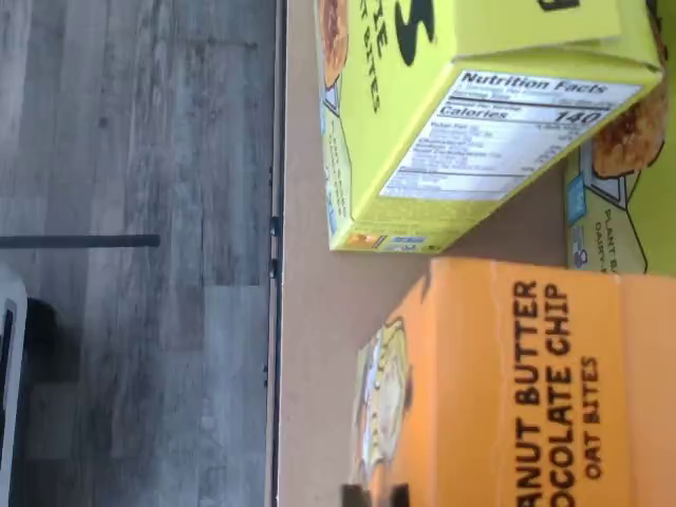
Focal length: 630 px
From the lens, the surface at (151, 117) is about 1.03 metres away.
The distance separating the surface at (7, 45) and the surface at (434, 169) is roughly 1.08 metres.
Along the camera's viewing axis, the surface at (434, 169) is 0.18 metres out.
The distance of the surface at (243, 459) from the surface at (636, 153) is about 0.80 metres.
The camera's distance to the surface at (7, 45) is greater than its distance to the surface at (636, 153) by 0.80 metres.
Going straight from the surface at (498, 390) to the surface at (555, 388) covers 0.01 metres.
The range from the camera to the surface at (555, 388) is 0.11 metres.
